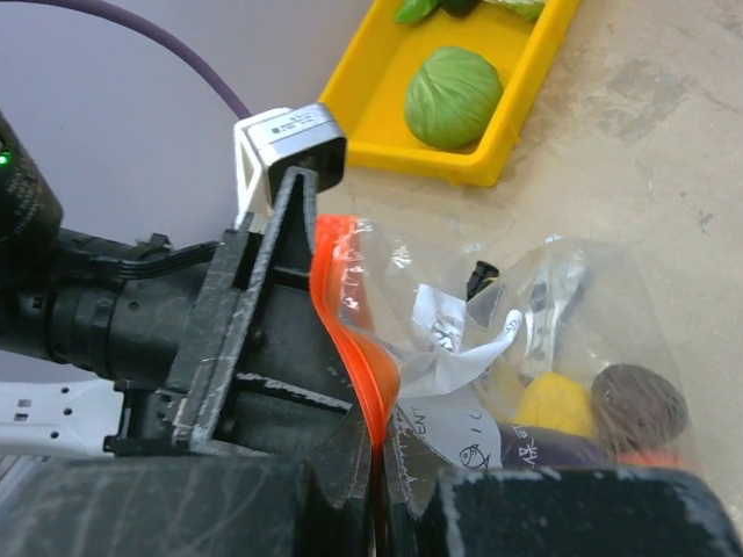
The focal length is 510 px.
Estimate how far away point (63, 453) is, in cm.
37.5
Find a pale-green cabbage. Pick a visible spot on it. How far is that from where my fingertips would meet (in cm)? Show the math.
Where the fingertips would meet: pixel (376, 409), depth ≈ 14.6 cm
Pale-green cabbage: pixel (456, 86), depth ≈ 46.5 cm
Ahead = object depth - fingertip depth = 46.5 - 14.6 = 31.9 cm
Right of the fingertips ≈ 6.9 cm
Down from the fingertips ≈ -21.9 cm
Straight-line distance = √(ahead² + right² + down²) = √(31.9² + 6.9² + (-21.9)²) = 39.3 cm
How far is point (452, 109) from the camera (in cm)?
46.8
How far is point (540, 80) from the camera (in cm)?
50.2
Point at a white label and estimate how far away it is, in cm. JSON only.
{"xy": [446, 316], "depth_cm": 42.4}
